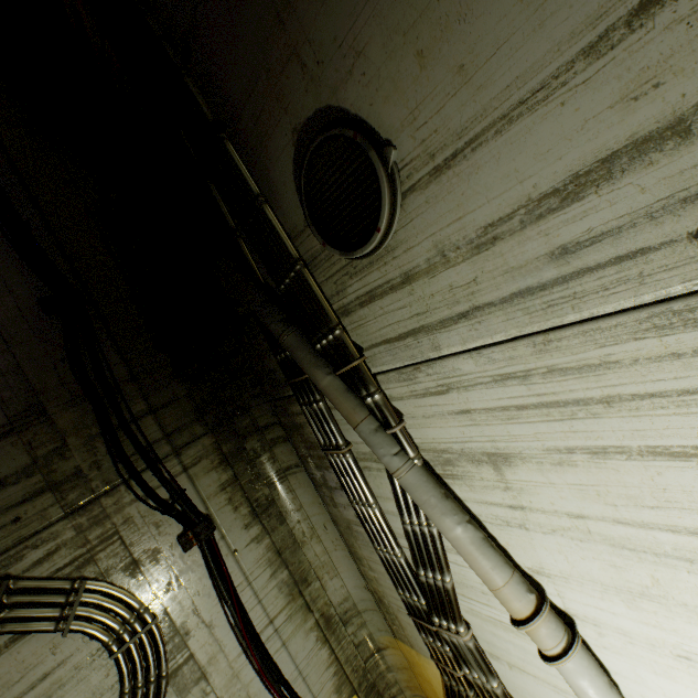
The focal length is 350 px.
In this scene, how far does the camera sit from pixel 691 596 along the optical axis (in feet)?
6.05

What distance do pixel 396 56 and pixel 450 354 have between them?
5.36 feet

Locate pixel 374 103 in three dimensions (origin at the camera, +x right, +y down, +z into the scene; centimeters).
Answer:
(14, -135, 195)

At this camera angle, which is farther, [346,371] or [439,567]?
[439,567]

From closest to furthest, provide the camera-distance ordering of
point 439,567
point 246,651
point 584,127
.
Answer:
point 584,127
point 439,567
point 246,651

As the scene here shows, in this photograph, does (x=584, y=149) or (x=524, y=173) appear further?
(x=524, y=173)

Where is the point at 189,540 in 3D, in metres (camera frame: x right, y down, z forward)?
(-1.83, 2.20, 4.02)

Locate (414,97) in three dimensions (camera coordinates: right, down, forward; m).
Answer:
(0.33, -1.27, 1.79)

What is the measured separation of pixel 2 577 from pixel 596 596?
15.8ft

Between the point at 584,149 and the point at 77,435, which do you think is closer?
the point at 584,149

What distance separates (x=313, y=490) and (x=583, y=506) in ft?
11.1

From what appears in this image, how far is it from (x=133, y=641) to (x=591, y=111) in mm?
5387

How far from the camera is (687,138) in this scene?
122cm

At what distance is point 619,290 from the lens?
1.53m

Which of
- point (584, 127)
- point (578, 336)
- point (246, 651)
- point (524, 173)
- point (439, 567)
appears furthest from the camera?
point (246, 651)

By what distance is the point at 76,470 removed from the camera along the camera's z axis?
11.9 feet

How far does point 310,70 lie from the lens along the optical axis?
214cm

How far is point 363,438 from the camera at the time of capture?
113 inches

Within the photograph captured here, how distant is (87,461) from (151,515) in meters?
0.90

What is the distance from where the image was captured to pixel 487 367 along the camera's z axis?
213 centimetres

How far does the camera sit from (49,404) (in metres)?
3.62

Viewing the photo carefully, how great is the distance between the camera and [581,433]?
1.90 m

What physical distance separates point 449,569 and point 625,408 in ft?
7.32
